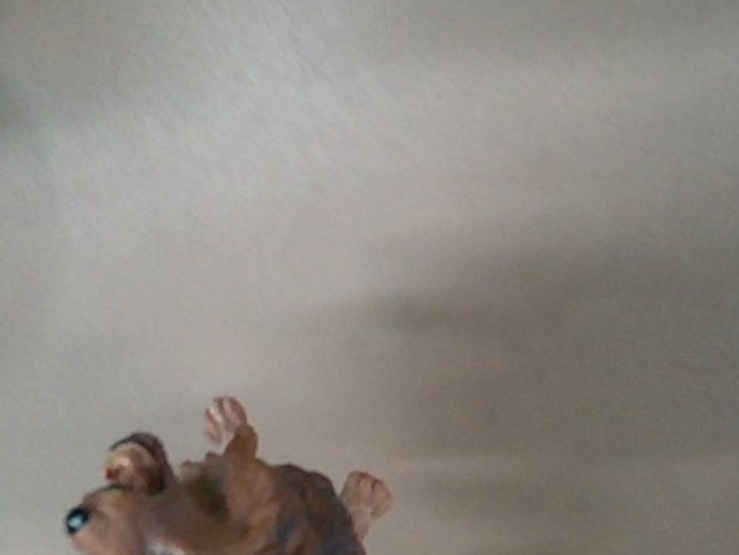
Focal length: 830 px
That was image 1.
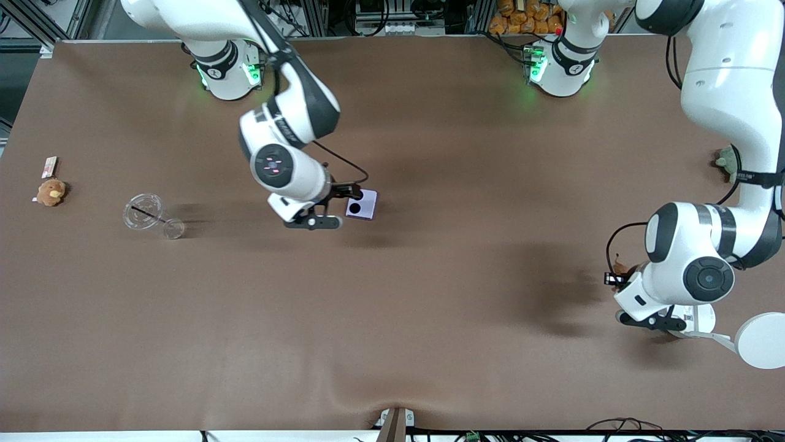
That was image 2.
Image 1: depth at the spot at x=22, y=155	21.8 cm.
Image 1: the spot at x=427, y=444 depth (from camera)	22.5 cm.
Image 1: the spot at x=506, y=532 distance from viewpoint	22.9 cm.
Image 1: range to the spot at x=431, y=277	21.2 cm.
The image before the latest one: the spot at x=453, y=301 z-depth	21.3 cm.
